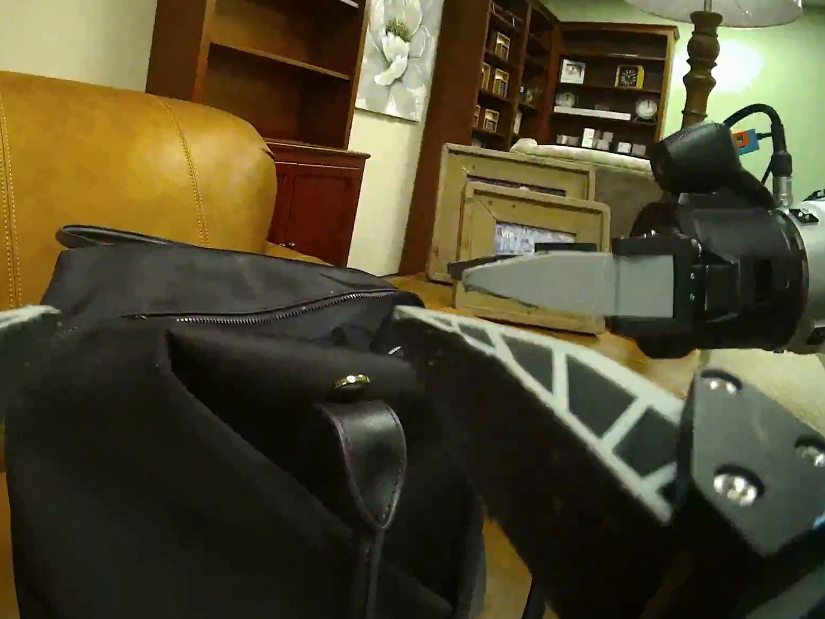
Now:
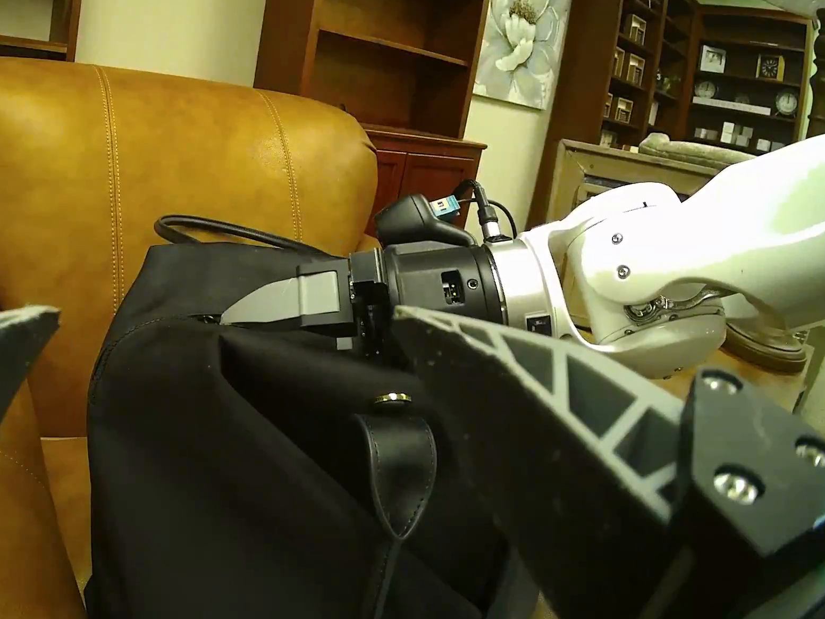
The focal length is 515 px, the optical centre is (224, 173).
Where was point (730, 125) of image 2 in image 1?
[590, 131]
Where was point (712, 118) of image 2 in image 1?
[572, 125]
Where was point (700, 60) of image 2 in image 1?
[560, 72]
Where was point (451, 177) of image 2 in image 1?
[337, 186]
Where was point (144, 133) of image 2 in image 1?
[38, 138]
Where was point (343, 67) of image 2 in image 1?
[232, 80]
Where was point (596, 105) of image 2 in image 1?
[466, 116]
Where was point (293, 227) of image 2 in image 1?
[199, 234]
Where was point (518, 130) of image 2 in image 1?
[395, 140]
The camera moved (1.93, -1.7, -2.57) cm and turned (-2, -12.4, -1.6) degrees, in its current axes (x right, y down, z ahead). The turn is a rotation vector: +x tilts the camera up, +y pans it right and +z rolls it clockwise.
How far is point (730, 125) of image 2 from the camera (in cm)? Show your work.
Match in image 1: (590, 131)
Lens distortion: too large to triangulate
Depth ~ 333.0 cm
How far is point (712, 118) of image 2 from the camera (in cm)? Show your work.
Match in image 1: (572, 125)
Lens distortion: too large to triangulate
Depth ~ 346.5 cm
